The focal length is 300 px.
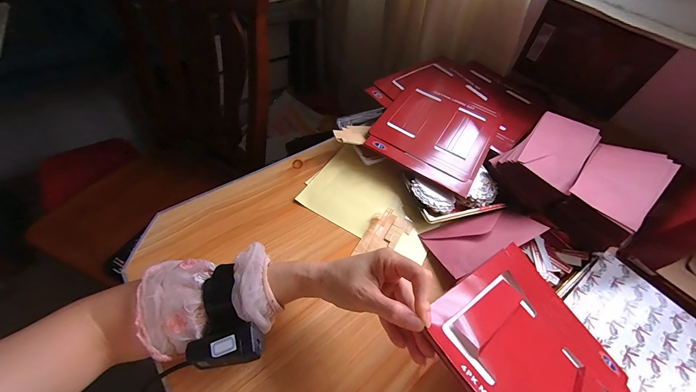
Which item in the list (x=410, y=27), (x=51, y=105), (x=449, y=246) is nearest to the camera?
(x=449, y=246)

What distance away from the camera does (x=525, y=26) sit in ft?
2.090

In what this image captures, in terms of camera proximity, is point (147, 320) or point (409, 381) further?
point (409, 381)

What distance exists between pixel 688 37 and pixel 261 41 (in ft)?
2.600

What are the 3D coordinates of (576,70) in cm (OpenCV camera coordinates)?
(49.0, -26.9, 64.0)

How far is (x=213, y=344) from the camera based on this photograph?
11.58 inches

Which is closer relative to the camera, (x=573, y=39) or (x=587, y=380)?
(x=587, y=380)

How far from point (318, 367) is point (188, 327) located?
149 millimetres

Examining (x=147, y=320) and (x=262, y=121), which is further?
(x=262, y=121)

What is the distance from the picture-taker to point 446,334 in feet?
0.893

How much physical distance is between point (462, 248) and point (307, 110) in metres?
0.985

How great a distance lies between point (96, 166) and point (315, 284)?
113.2cm

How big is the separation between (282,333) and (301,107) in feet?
3.457

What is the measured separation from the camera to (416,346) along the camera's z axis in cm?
26.8

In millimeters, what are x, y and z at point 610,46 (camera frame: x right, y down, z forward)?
(512, -292, 582)

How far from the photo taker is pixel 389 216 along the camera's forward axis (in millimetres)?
488

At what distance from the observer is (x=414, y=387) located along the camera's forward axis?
0.344 metres

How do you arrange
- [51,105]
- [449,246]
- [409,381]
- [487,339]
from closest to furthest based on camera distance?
[487,339] → [409,381] → [449,246] → [51,105]

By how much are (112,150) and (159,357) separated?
3.350ft

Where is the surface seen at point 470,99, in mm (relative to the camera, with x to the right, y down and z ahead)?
(263, -206, 640)

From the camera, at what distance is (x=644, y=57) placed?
0.547 meters

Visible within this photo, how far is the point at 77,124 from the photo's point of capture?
981mm

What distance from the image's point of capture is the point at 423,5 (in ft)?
2.354
